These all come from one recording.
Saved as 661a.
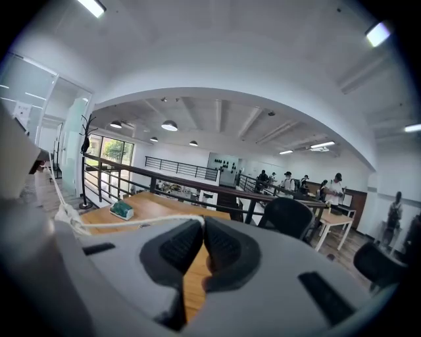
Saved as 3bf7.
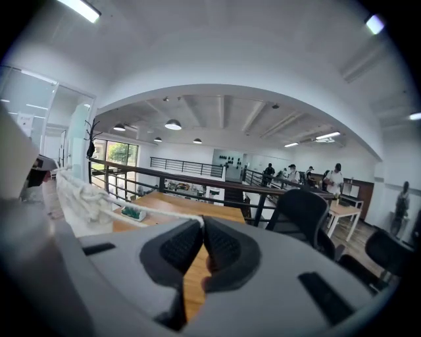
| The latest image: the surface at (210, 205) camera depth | 0.99 m |
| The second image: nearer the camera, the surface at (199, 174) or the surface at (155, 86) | the surface at (155, 86) |
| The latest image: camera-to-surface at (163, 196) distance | 1.03 m |
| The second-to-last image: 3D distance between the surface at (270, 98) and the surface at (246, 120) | 3.86 m |
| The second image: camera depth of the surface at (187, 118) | 5.29 m |
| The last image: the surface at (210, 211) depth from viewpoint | 0.87 m |
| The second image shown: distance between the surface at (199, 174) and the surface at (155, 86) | 6.13 m |
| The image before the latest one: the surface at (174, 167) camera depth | 7.04 m |
